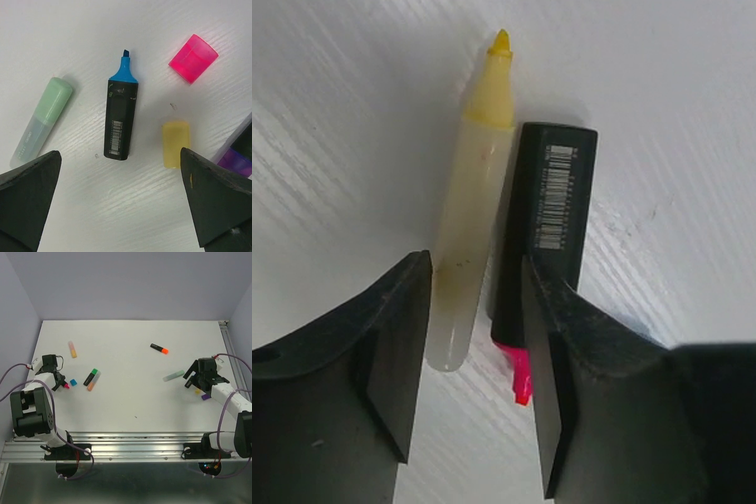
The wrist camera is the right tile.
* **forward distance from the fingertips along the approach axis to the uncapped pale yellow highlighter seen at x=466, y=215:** 1 cm
